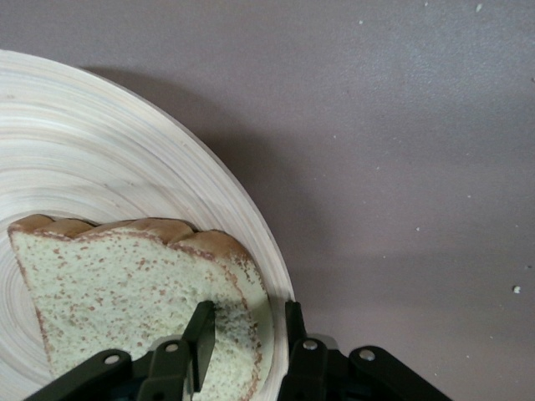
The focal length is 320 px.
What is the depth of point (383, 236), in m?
0.182
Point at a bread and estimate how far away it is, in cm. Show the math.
Position in the image: (123, 284)
Edges: (34, 305), (270, 312)
Span in the image = √((270 - 34)² + (312 - 305)²) = 236 px
Physical span ≈ 12.7 cm
Distance = focal length × physical span / span in the image = 320 × 12.7 / 236 = 17.2 cm
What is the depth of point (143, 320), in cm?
16.2
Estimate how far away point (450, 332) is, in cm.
19.3
